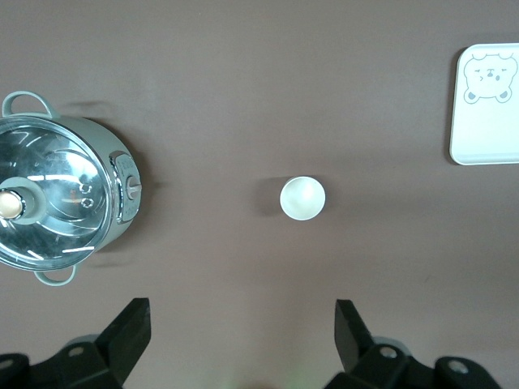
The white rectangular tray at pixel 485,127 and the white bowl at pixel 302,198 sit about 389 mm from each other.
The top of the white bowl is 78 mm above the table.
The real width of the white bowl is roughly 77 mm.
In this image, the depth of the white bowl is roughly 563 mm.
